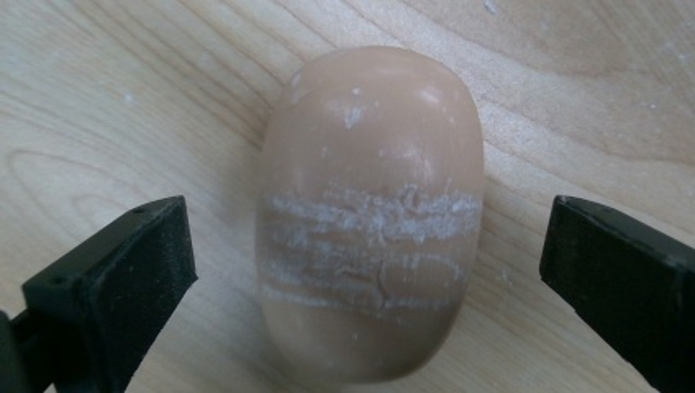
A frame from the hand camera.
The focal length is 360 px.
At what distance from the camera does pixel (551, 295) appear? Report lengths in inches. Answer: 4.6 in
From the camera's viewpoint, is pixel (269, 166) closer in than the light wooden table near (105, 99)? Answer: Yes
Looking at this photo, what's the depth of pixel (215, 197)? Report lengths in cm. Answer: 10.8 cm
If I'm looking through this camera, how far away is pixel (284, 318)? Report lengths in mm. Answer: 77 mm
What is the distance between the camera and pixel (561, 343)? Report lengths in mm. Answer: 120 mm
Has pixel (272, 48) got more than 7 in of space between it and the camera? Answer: No
